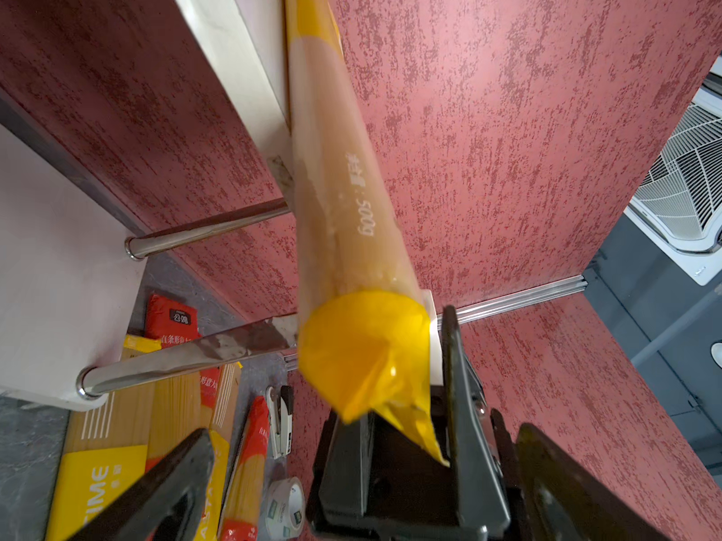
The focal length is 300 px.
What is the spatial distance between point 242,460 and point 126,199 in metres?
0.477

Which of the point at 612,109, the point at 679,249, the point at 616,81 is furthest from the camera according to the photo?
the point at 679,249

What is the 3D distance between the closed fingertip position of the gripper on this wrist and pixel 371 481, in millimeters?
60

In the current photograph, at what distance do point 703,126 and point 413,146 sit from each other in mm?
1935

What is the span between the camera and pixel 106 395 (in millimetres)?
312

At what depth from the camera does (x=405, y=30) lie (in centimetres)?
37.0

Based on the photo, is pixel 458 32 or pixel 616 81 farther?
pixel 616 81

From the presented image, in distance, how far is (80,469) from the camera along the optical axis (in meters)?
0.316

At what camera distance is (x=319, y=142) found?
0.314ft

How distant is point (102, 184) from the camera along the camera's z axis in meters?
0.450

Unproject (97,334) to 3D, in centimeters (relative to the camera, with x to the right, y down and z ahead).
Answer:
(-27.2, 6.2, 31.8)

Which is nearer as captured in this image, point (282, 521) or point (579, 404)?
point (282, 521)

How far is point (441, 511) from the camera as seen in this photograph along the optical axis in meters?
0.125

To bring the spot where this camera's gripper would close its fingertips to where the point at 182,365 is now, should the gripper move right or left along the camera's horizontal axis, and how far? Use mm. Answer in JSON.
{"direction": "left", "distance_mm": 167}

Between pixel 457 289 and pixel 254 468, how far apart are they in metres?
0.619

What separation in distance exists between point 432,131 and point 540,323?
68.9cm

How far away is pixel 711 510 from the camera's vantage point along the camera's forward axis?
607mm

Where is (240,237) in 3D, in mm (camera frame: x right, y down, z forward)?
(-229, -59, 583)

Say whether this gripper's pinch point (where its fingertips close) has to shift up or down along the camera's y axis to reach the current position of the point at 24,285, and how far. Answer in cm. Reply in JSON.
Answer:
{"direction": "up", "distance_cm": 3.8}

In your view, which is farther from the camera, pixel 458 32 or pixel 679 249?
pixel 679 249

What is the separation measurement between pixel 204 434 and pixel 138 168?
0.498m

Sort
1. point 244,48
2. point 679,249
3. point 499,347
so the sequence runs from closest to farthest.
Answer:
point 244,48 < point 499,347 < point 679,249

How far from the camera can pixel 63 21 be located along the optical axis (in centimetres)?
32.6

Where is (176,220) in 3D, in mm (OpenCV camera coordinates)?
(-322, -82, 535)

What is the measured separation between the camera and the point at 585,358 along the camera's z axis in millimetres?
815

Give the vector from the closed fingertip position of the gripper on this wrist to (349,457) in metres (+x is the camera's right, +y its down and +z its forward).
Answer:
(-0.005, 0.020, 0.028)

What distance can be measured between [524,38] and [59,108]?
600 millimetres
